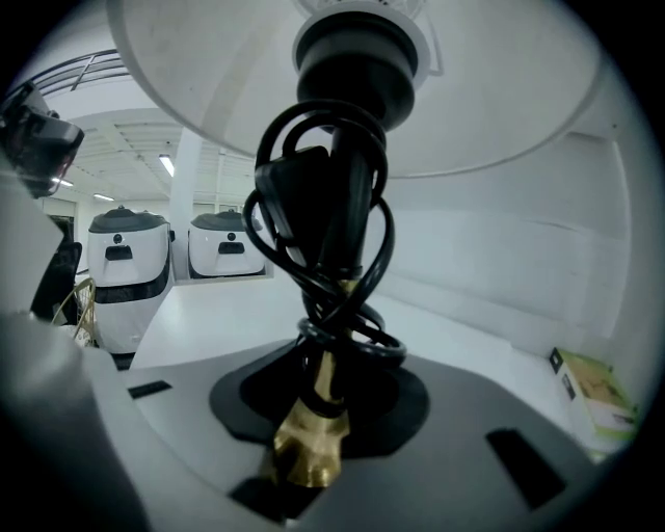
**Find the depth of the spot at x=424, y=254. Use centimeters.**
42.8 centimeters

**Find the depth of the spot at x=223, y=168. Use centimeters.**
271.8 centimeters

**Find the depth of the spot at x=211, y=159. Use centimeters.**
227.3 centimeters

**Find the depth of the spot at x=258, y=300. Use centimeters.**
38.1 centimeters

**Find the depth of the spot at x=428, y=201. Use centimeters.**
40.6 centimeters

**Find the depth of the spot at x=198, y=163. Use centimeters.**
224.7 centimeters

